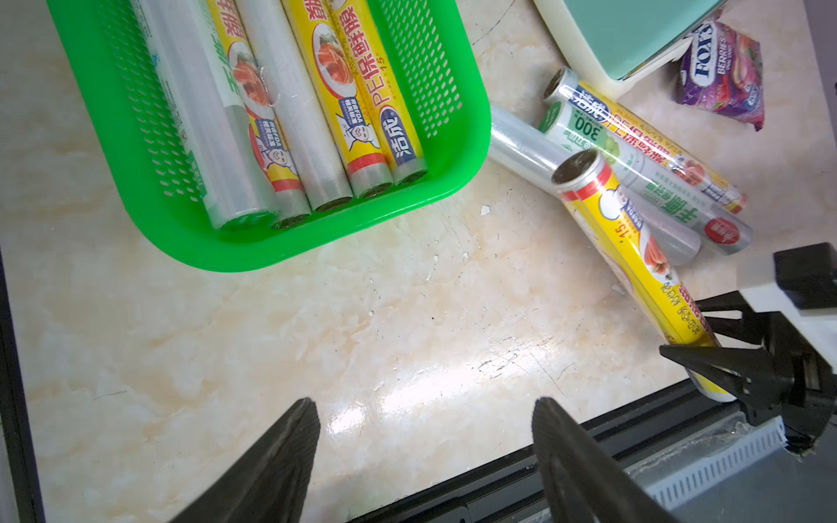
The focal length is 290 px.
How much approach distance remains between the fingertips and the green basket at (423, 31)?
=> 26.0cm.
